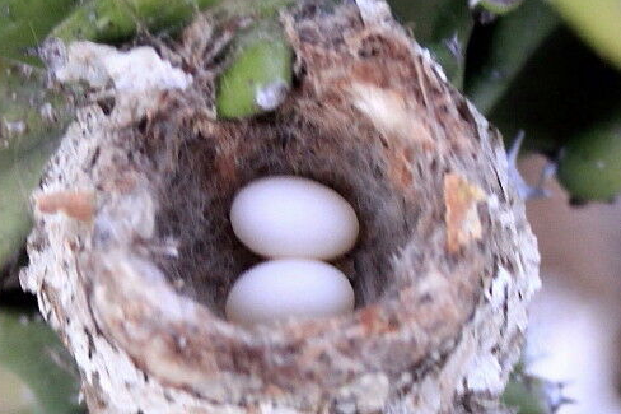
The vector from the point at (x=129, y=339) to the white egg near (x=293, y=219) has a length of 0.031 meters.
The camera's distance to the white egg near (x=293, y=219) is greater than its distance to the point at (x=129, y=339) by 0.026 meters.
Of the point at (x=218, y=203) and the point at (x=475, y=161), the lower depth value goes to the point at (x=475, y=161).
